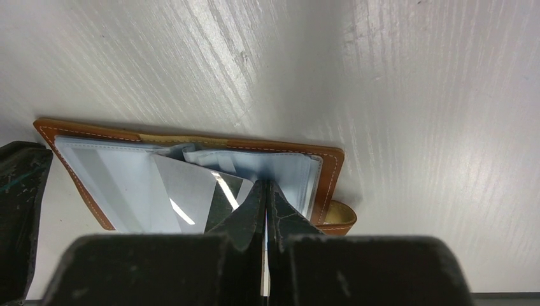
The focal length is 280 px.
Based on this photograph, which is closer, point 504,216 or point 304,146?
point 304,146

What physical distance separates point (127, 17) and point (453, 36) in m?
0.117

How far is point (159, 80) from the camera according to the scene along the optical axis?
12.0 cm

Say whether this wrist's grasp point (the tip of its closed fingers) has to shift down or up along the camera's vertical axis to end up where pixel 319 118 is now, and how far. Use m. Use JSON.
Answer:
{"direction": "up", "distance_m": 0.033}

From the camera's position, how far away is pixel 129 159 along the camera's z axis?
0.503ft

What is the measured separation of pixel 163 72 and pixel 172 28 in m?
0.020

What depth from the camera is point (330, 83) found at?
0.371 feet

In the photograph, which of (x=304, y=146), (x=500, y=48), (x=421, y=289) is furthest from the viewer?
(x=304, y=146)

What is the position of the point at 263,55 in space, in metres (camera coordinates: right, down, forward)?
(-0.002, -0.038, 0.108)

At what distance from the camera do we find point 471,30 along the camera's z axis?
93 millimetres

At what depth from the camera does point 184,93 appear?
12.3cm

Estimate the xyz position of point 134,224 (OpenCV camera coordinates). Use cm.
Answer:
(-10.0, 5.3, 20.4)

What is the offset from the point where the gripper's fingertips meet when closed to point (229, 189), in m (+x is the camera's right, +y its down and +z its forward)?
(-0.022, 0.004, 0.015)

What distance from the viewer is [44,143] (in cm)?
15.7

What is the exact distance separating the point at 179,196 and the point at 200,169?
0.032 metres

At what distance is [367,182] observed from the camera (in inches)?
6.02

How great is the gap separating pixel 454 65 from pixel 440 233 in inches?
4.90

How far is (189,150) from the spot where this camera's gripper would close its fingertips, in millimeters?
45

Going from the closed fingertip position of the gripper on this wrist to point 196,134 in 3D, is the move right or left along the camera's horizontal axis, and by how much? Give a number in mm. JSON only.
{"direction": "left", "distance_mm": 35}

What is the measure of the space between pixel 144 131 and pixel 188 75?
0.147 ft

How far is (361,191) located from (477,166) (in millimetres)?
58

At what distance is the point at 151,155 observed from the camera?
15.0 cm

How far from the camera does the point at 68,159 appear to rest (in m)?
0.158

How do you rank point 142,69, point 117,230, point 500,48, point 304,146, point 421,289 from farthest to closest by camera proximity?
point 117,230 → point 304,146 → point 142,69 → point 500,48 → point 421,289

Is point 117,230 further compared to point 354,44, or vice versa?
point 117,230

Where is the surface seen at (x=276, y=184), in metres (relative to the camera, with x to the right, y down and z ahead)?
(0.004, 0.015, 0.132)

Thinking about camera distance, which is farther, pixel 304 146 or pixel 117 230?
pixel 117 230
